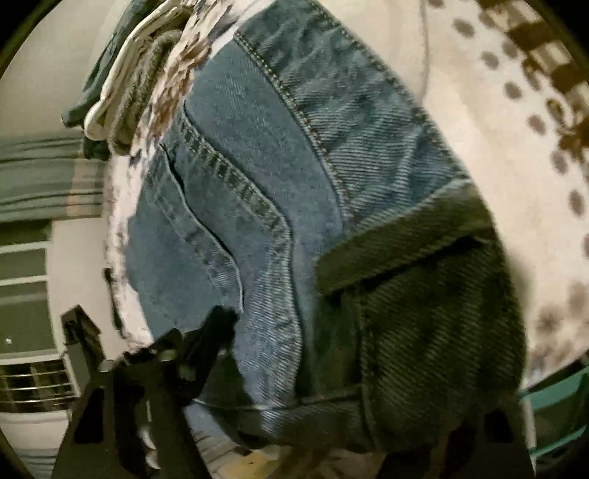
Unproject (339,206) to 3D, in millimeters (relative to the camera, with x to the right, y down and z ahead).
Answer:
(19, -17, 88)

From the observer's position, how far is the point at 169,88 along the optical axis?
0.674ft

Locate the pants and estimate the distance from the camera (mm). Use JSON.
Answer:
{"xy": [265, 184], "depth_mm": 113}

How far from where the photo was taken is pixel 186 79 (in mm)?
173

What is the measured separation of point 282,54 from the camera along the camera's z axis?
0.309ft

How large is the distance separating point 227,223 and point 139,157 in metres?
0.294

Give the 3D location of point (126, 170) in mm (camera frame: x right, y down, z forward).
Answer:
(-357, -166, 368)

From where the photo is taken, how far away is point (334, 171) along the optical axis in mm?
89

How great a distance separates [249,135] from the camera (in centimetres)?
11.4

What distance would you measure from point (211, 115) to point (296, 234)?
10.8cm

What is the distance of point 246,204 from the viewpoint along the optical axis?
0.120 metres

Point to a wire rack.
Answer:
(33, 383)

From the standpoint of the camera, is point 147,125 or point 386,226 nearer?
point 386,226

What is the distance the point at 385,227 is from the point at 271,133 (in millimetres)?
74

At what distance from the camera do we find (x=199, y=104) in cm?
13.7

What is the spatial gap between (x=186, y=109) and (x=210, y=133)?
53 mm

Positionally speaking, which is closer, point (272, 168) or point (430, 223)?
point (430, 223)

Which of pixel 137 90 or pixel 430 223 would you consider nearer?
pixel 430 223

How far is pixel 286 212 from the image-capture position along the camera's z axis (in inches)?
4.16
